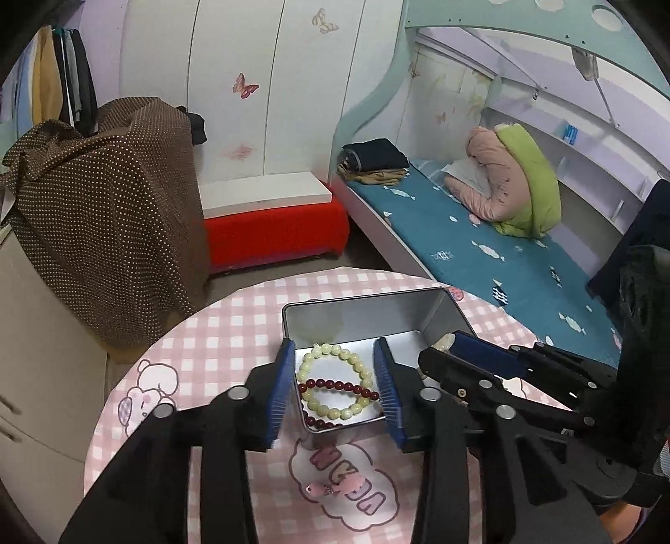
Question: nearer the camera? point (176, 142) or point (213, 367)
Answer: point (213, 367)

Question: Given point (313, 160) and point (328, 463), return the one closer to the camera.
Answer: point (328, 463)

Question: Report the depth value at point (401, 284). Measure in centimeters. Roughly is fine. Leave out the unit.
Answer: 32

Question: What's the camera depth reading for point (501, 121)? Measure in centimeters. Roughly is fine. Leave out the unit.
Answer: 133

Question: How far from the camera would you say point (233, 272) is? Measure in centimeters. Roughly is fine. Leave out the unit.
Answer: 126

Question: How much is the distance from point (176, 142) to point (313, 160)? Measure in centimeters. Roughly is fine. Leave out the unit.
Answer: 89

